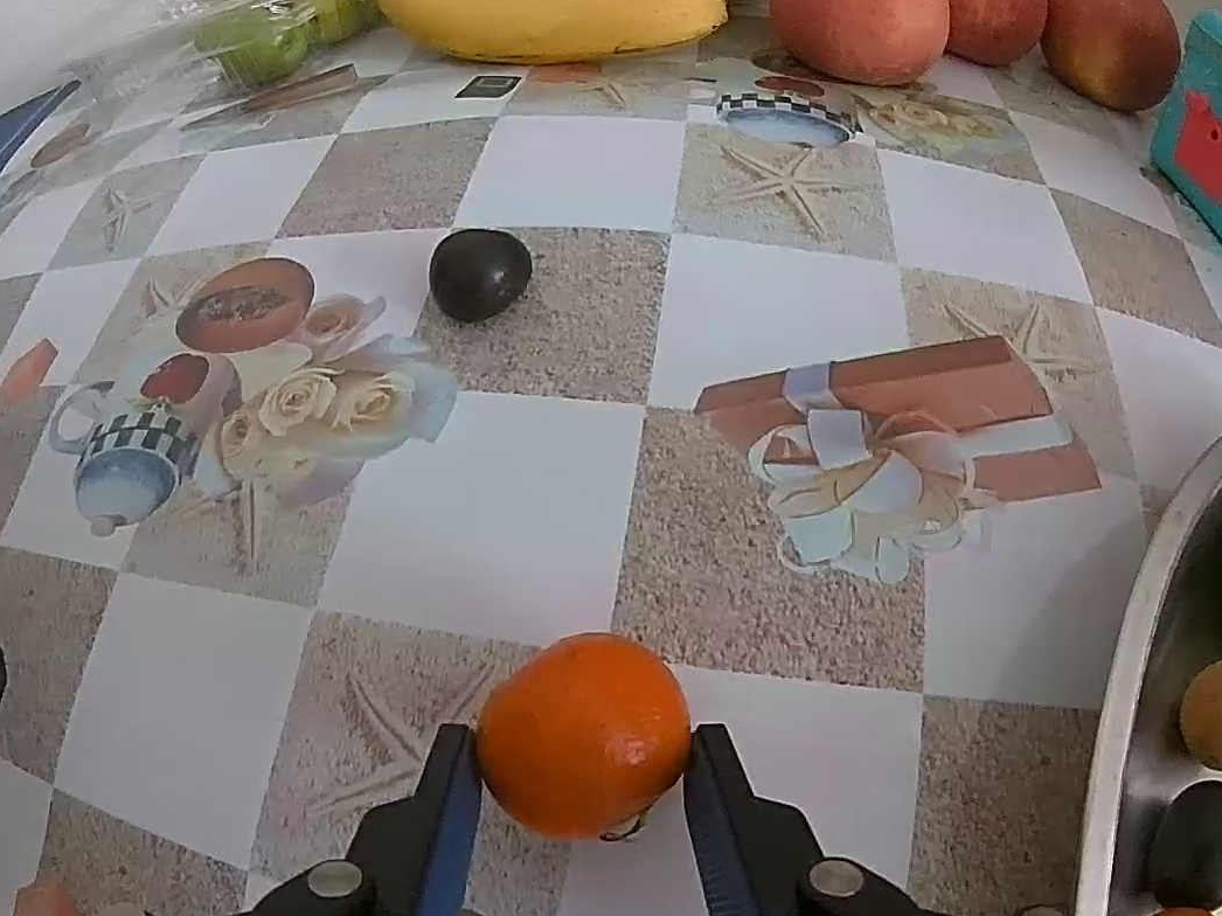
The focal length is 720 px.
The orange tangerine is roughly 0.03 m across.
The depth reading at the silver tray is 0.10 m.
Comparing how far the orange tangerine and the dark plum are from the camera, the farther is the dark plum.
